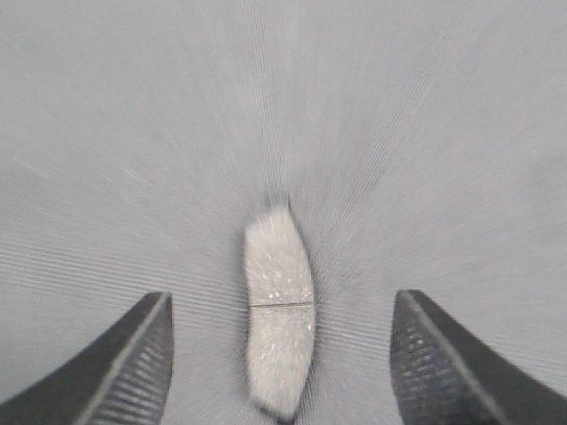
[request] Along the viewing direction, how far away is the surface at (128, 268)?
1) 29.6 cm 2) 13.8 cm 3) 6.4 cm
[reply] 1) 29.6 cm
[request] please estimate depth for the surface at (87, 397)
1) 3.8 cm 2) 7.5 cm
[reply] 2) 7.5 cm
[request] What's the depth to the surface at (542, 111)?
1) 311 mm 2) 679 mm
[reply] 1) 311 mm
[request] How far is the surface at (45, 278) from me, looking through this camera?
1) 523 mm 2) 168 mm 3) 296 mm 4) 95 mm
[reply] 3) 296 mm
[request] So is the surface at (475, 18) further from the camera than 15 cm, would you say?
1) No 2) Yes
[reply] 2) Yes
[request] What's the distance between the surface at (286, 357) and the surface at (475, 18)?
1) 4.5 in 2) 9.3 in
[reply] 2) 9.3 in
